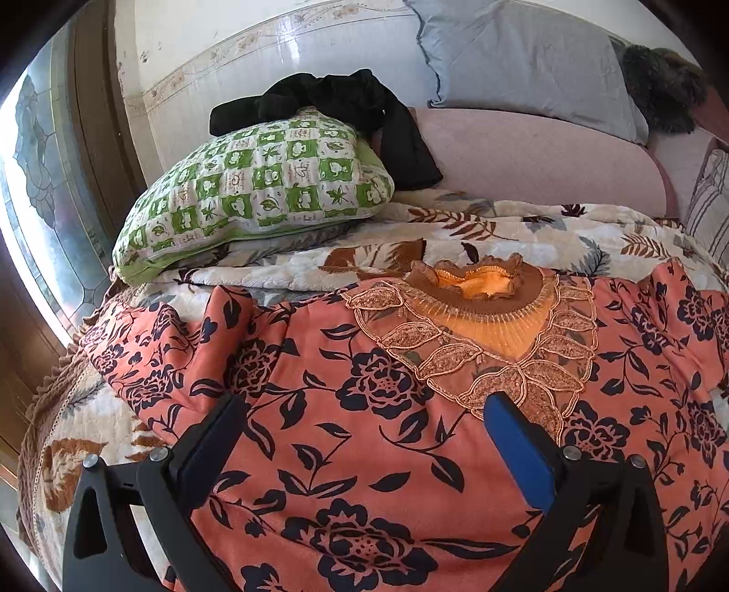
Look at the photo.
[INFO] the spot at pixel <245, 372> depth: 22.8 centimeters
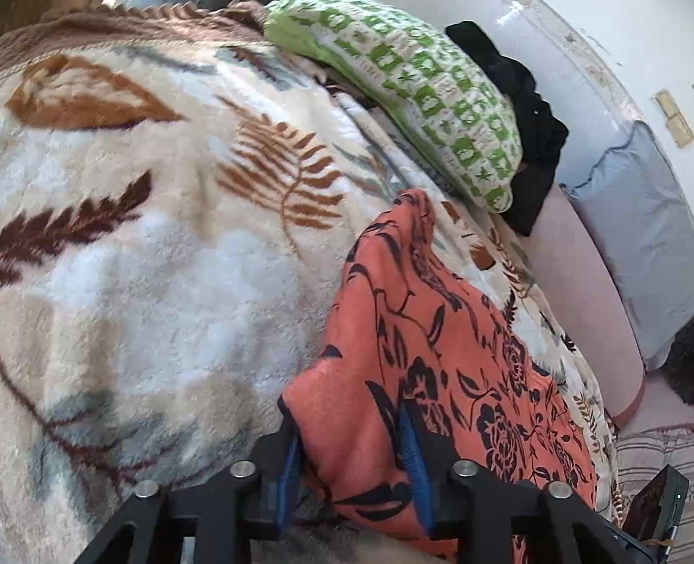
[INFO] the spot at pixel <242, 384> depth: 12.5 centimeters
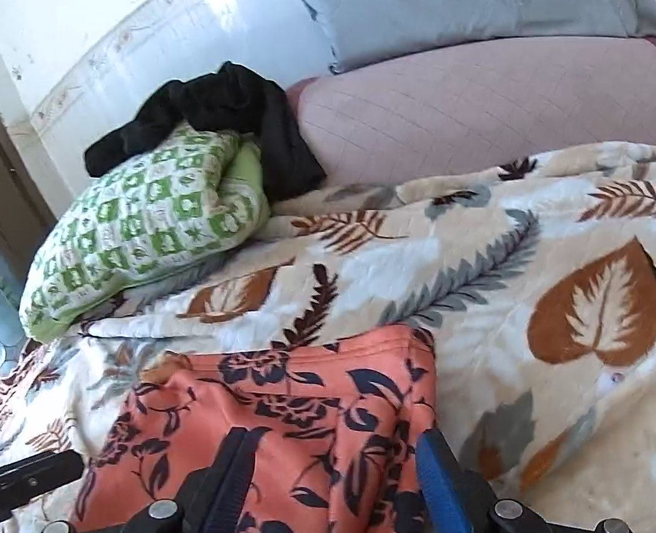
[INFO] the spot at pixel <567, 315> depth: 25.8 centimeters
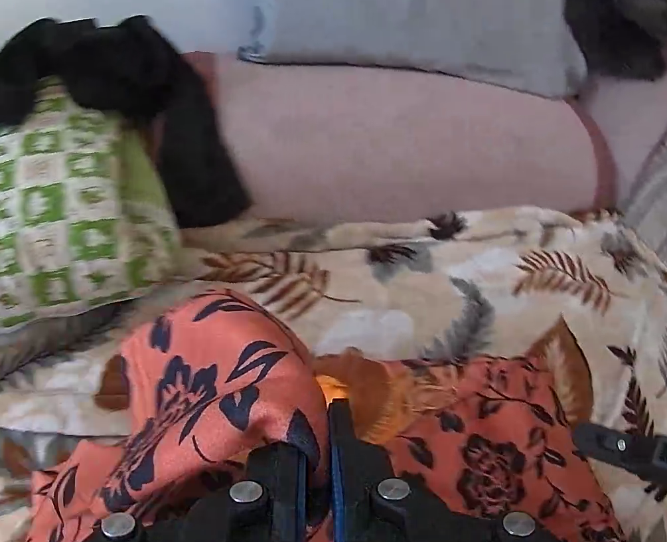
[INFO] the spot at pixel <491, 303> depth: 46.1 centimeters
